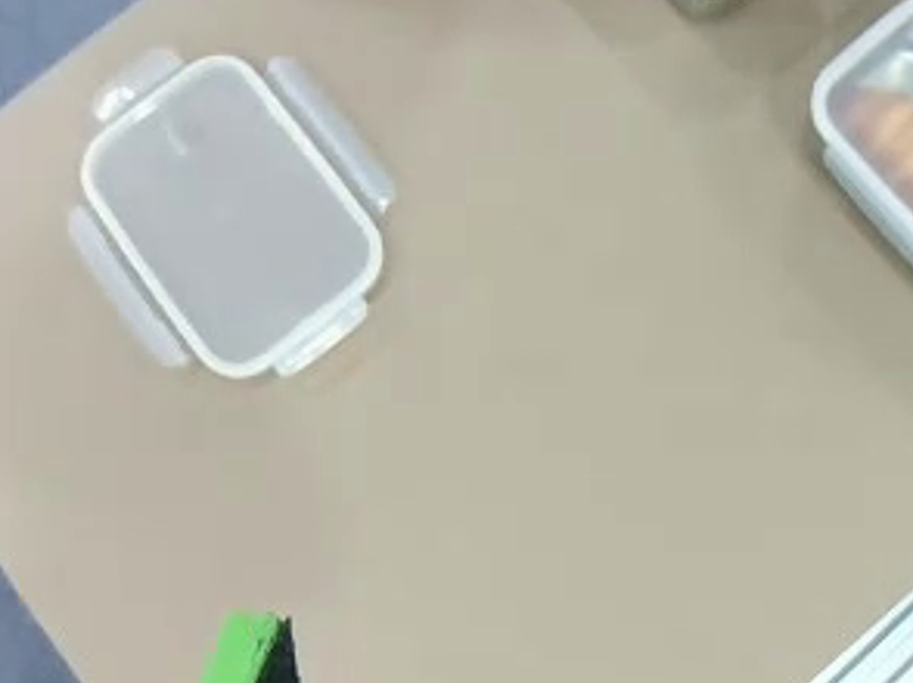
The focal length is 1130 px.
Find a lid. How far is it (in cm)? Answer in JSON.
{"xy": [212, 187], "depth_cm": 65.0}
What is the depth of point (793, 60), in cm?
70.3
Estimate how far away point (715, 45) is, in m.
0.699
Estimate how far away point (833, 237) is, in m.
0.683
